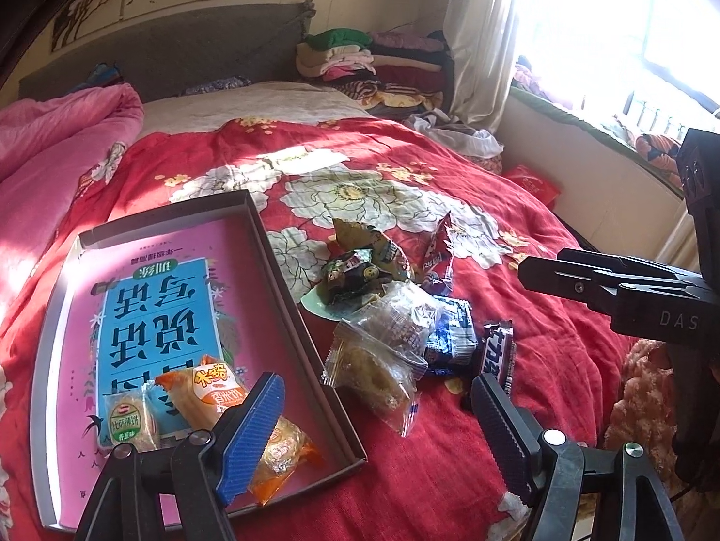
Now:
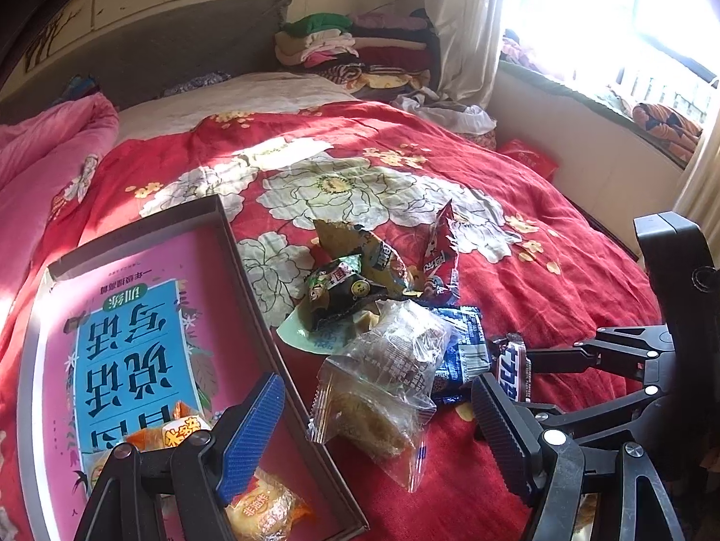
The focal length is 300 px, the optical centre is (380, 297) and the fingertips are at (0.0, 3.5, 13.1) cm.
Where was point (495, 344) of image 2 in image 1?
[485, 328]
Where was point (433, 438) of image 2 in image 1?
[424, 404]
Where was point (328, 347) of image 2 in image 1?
[341, 317]
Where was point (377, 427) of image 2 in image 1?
[378, 380]
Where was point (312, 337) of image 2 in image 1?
[328, 308]
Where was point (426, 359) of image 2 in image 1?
[421, 324]
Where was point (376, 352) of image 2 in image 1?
[382, 315]
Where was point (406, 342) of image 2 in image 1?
[406, 309]
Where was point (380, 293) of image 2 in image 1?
[387, 277]
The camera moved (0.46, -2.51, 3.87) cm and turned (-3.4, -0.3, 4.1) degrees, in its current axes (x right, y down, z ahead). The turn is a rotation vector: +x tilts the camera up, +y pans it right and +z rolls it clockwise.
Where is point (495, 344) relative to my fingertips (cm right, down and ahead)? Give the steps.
In image 1: (485, 328)
Lens distortion: small
Corrected for the turn = (485, 328) rotated by (3.4, 0.3, -4.1) degrees = (488, 303)
Shift in y = 303 - 344 = -41 px
Pixels from centre = 303 - 297 = 6 px
Depth = (focal length * move down - pixels from centre * move ahead) / shift = (300 * (-2.51) - 6 * 3.87) / (-41) = (-753 - 23.22) / (-41) = -776.22 / (-41) = 18.9 cm
Right of the camera ~ 7.7 cm
Down from the camera ~ 3.1 cm
From the fingertips = (right, down, depth) - fingertips = (7.7, 3.1, 18.9) - (0.0, 3.5, 13.1) = (7.7, -0.4, 5.8) cm
Is that point where the fingertips would close? no
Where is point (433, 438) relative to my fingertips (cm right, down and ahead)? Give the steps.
In image 1: (424, 404)
Lens distortion: too large to triangulate
Estimated depth ~ 16.5 cm
Right of the camera ~ 3.2 cm
Down from the camera ~ 8.5 cm
From the fingertips = (right, down, depth) - fingertips = (3.2, 8.5, 16.5) - (0.0, 3.5, 13.1) = (3.2, 5.0, 3.4) cm
Is that point where the fingertips would close? no
